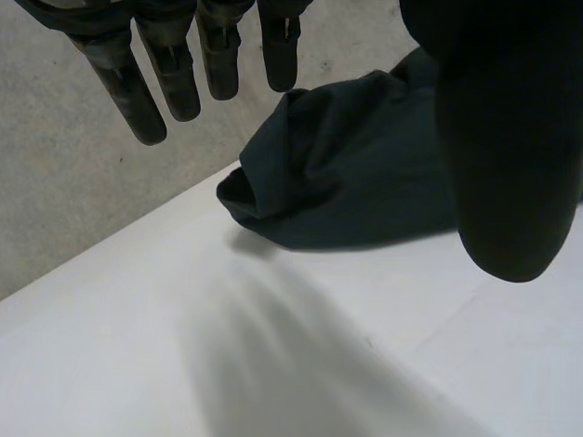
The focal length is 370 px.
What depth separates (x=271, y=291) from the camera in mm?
283

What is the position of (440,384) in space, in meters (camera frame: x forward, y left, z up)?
(0.171, -0.070, -0.079)

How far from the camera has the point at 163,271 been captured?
39.9cm

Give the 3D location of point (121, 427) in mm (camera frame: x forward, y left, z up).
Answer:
(225, 106, -131)

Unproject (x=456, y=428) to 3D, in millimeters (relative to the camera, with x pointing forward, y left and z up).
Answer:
(153, -70, -89)

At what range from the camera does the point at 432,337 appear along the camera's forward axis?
19.2cm

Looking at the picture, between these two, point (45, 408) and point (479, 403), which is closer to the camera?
point (479, 403)

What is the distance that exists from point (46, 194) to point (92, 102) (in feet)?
0.523

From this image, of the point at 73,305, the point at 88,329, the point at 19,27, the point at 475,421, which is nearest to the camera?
the point at 475,421

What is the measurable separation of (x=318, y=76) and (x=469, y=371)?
65.4 cm

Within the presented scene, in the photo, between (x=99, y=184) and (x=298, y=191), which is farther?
(x=99, y=184)

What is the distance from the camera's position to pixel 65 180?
56.6 centimetres

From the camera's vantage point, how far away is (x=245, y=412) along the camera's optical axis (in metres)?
0.199

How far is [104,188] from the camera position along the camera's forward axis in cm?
59.4

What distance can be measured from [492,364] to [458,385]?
0.063 feet

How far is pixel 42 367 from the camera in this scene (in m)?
0.327

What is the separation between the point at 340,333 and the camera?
0.718ft

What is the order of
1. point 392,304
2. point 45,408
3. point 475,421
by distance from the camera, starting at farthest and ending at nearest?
point 45,408, point 392,304, point 475,421

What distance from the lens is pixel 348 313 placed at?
0.231 meters

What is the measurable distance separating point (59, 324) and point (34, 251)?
24.0cm

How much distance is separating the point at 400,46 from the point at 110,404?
32.49 inches

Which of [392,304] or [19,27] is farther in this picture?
[19,27]
